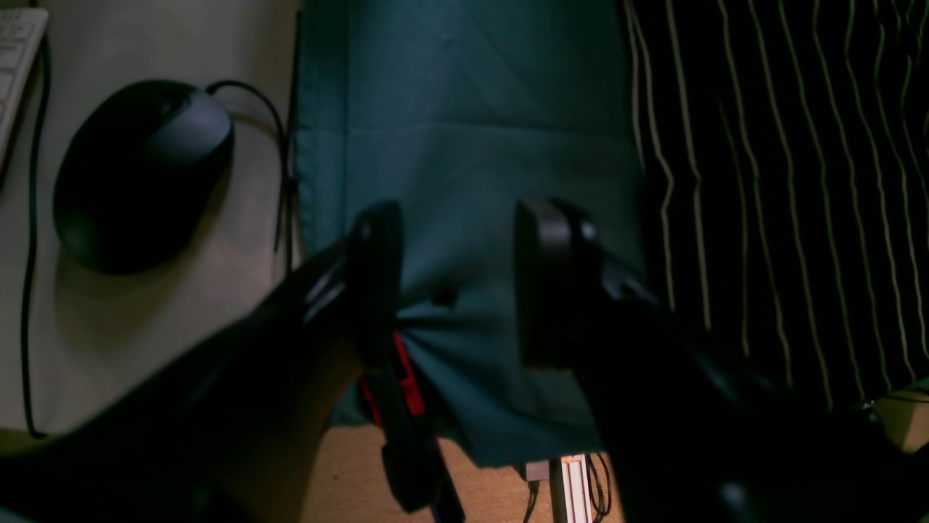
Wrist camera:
### What's the camera depth reading for the t-shirt? Answer in inches. Format: JSON
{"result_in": 10.6}

### What is the longest measurement of the black mouse? Answer in inches. Format: JSON
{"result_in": 4.3}

